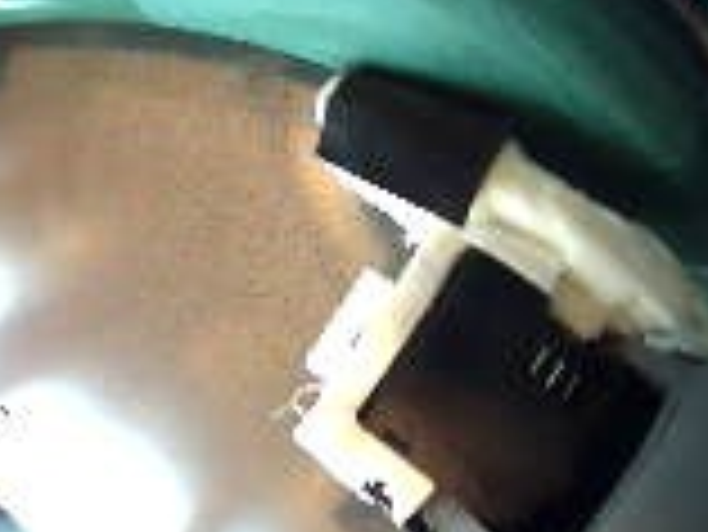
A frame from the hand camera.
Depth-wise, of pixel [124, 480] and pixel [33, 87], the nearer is pixel [33, 87].
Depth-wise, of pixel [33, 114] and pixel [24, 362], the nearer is pixel [33, 114].
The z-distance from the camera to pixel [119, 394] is 9.3 cm.
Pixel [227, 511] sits 9.8 cm from the camera.
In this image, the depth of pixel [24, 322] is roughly 9.4 cm.
